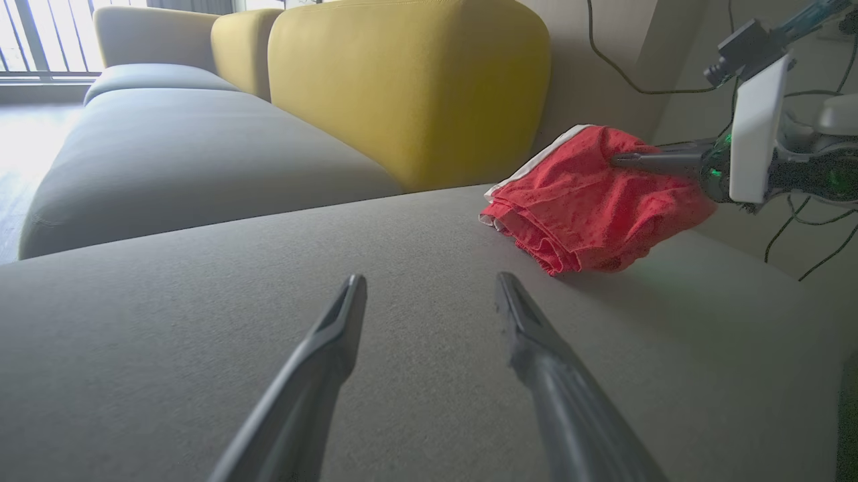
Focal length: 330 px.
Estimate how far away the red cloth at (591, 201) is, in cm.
31.5
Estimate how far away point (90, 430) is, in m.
0.148
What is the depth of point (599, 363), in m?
0.229
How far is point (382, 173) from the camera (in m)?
0.693
